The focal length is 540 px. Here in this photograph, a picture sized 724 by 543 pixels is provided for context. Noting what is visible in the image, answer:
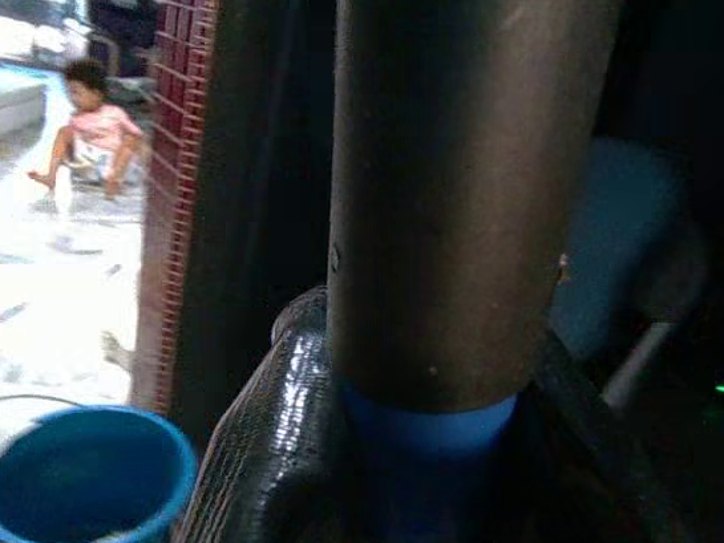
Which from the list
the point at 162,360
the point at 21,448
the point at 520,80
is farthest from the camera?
the point at 162,360

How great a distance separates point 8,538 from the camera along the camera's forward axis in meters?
0.62

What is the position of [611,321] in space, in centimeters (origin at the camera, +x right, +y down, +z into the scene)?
(41.6, 8.4, 90.8)

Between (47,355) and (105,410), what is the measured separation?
0.55m

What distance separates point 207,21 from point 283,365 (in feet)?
2.39

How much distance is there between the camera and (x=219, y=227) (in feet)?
2.79

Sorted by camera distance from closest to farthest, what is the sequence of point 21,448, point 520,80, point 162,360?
point 520,80 → point 21,448 → point 162,360

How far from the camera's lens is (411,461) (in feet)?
0.20

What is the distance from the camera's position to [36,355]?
4.047 ft

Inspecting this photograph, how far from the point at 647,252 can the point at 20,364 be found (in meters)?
1.29

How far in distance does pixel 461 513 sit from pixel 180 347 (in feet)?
3.02

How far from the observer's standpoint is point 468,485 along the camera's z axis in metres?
0.07

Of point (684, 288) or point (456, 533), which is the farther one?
point (684, 288)

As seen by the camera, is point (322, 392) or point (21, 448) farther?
point (21, 448)

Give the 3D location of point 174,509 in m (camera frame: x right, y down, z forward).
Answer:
(-0.239, 0.303, 0.680)

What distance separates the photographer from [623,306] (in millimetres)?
904

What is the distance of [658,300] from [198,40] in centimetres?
80.0

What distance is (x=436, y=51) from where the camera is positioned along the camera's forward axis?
6.1 centimetres

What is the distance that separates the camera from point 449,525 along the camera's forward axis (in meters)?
0.07

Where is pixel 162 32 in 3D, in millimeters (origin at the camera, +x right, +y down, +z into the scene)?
(-291, -349, 789)

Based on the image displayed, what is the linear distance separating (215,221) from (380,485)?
816 millimetres

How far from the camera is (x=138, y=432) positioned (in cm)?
82.1

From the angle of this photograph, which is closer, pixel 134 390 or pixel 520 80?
pixel 520 80
